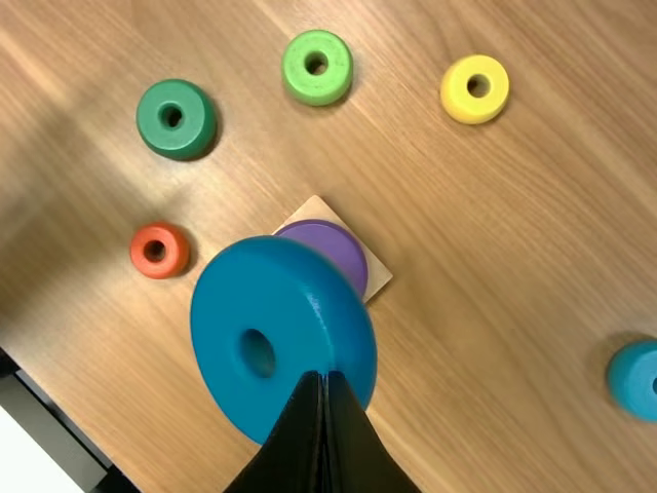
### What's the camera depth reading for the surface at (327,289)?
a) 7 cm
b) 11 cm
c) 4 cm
b) 11 cm

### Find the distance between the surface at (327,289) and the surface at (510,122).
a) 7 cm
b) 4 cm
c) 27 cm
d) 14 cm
c) 27 cm

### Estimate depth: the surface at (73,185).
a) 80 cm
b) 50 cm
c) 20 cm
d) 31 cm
d) 31 cm

